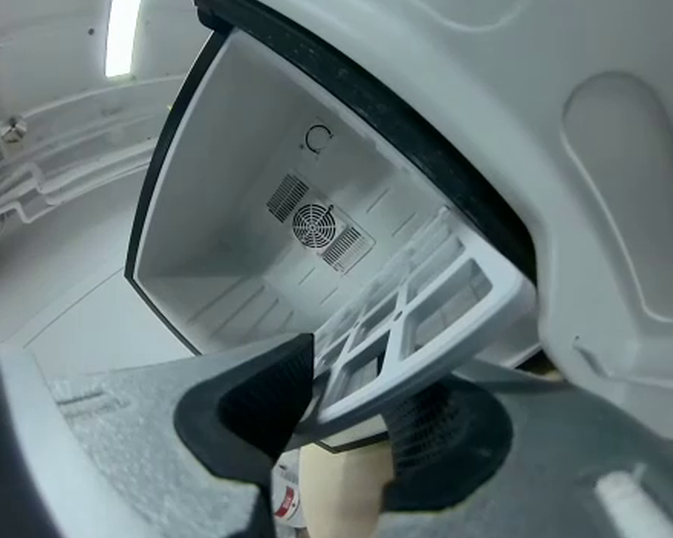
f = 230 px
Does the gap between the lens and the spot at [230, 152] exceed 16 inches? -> No
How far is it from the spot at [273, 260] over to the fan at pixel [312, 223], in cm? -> 12.1 centimetres
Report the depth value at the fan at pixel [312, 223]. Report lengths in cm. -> 40.8 centimetres
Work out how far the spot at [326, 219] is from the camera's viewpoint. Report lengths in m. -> 0.399 metres
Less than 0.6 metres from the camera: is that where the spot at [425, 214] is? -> Yes
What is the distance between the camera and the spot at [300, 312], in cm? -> 50.3 centimetres
